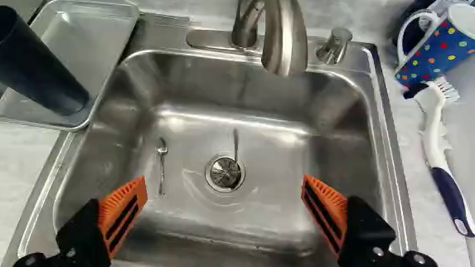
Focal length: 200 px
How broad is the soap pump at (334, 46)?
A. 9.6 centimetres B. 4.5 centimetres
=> B
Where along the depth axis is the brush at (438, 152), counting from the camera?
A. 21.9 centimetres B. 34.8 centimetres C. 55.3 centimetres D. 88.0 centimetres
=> B
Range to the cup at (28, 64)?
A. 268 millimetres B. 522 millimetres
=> A
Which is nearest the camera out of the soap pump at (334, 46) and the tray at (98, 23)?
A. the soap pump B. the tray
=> A
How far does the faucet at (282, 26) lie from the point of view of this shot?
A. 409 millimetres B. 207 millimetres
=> B
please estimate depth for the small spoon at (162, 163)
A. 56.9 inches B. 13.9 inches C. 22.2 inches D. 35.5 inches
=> C
